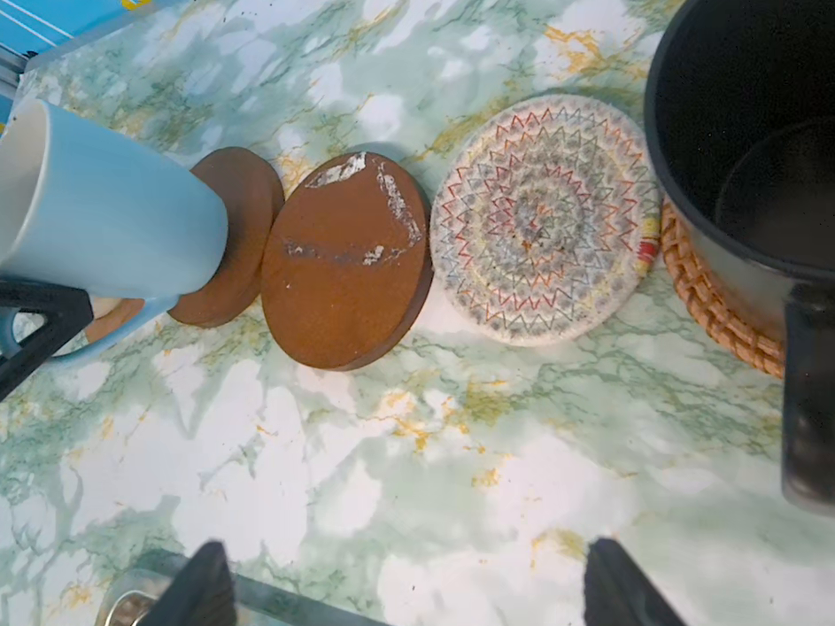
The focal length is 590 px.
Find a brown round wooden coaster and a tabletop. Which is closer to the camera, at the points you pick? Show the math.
Brown round wooden coaster: at (248, 231), depth ≈ 35.4 cm
Tabletop: at (427, 452), depth ≈ 26.3 cm
Comparison: 26.3 < 35.4
Closer: tabletop
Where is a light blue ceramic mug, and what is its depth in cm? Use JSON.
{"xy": [106, 204], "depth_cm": 28.5}
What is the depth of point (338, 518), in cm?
27.9
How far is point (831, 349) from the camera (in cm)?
12.6
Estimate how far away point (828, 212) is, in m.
0.199
